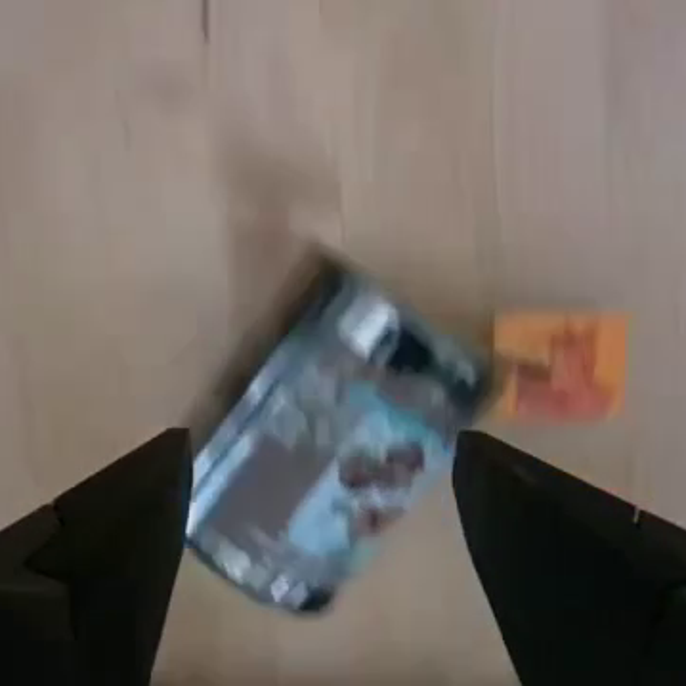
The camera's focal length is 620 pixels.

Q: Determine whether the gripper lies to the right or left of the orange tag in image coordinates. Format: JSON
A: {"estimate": "left"}
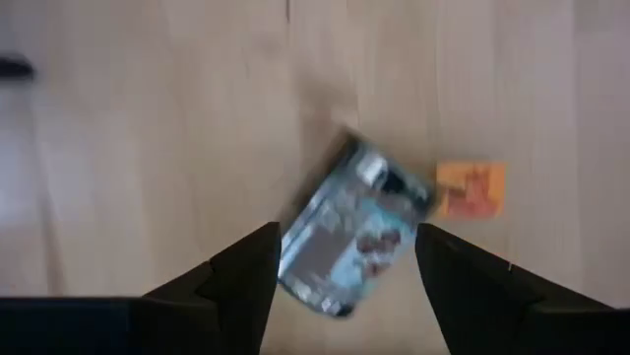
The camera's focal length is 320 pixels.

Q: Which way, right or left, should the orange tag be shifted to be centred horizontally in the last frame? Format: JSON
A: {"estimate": "left"}
